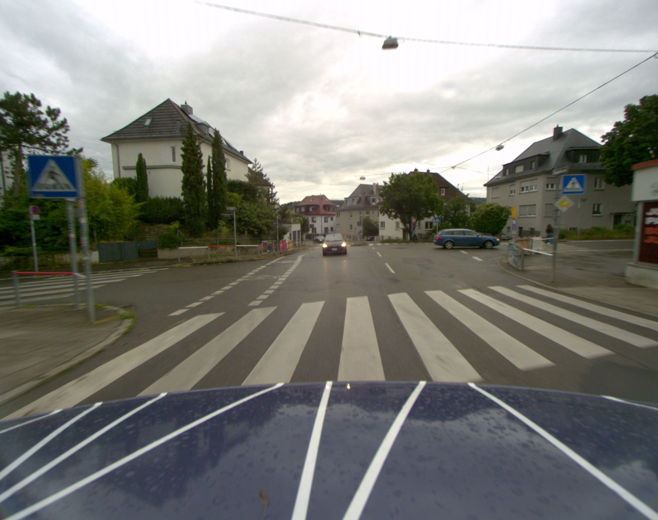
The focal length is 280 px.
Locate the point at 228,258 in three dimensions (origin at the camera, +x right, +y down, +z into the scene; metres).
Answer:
(-6.33, -0.11, 17.38)

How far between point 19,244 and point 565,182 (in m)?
23.5

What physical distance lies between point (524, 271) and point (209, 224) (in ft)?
62.3

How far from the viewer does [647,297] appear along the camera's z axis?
6.67 metres

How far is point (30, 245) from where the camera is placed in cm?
1393

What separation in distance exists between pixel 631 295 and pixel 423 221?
136 feet

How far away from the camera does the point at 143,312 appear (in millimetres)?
7093

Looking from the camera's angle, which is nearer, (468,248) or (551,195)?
(468,248)

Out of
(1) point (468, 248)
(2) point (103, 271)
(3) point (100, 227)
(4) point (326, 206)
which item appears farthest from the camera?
(4) point (326, 206)

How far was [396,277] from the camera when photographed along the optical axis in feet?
32.4

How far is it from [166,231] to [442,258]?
56.3 ft

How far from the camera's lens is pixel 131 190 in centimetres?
1753

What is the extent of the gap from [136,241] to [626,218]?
48950 mm

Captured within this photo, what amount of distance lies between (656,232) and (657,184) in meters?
1.33

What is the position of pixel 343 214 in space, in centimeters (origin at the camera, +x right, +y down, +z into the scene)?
(355, -1157, 6971)

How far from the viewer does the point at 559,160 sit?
3092 centimetres

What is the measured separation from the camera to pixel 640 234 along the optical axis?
7944mm

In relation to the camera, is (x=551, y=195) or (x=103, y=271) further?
(x=551, y=195)

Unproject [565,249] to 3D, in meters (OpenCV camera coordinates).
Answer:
(15.61, -0.73, 18.14)

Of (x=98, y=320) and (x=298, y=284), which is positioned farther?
(x=298, y=284)

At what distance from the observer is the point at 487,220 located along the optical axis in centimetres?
3381

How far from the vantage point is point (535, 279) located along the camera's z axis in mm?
9356

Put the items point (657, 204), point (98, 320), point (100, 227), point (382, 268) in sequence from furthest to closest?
point (100, 227), point (382, 268), point (657, 204), point (98, 320)
